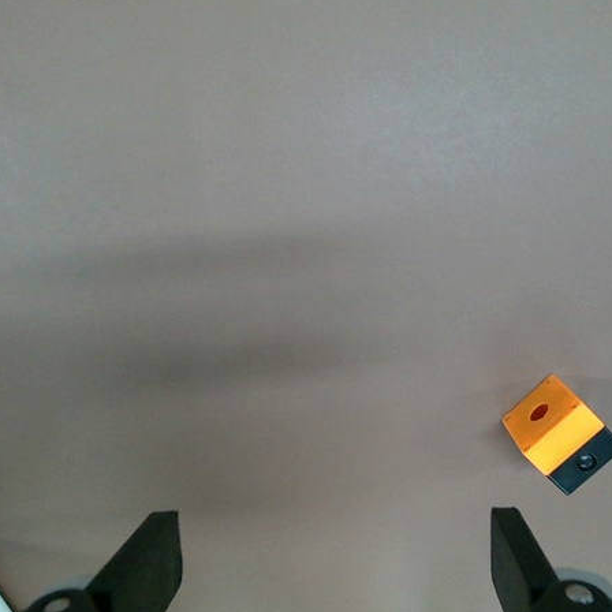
How much more forward travel do the fingers need to be level with the orange cube in centimeters? Leave out the unit. (Use null if it's out of view.)
31.7
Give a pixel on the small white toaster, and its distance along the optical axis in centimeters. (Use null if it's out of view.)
null
